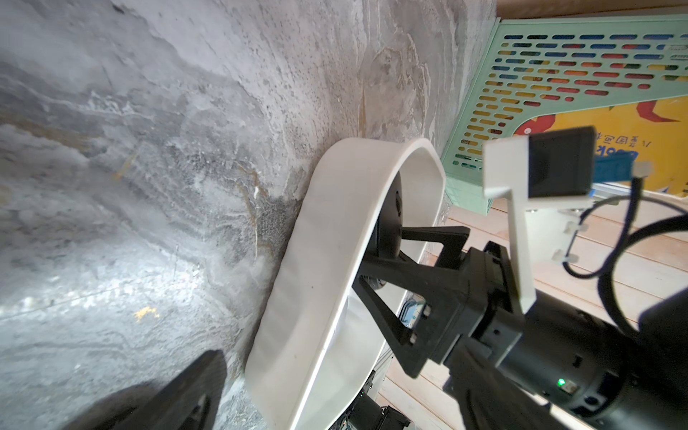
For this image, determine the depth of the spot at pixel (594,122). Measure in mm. Roughly 332 mm from the viewpoint.
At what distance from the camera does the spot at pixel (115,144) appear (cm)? I'd say 9.0 cm.
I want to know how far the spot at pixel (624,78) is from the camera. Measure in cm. I'd estimate 32.4 cm.
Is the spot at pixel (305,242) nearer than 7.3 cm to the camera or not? No
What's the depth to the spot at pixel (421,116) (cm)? I'd estimate 30.1 cm.
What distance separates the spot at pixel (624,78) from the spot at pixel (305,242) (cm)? Around 47.7 cm, point to point.
